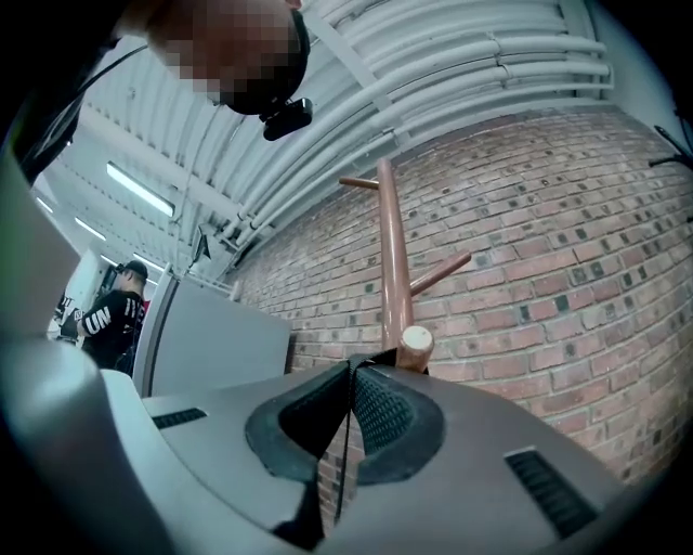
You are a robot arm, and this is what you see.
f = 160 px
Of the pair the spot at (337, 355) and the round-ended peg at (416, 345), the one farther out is the spot at (337, 355).
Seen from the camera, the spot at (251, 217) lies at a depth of 60.6 in.
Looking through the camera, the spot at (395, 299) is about 6.3 in away.
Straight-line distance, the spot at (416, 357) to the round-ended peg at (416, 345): 0.3 in.
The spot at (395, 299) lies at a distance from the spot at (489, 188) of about 26.4 in.
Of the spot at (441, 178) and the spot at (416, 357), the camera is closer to the spot at (416, 357).
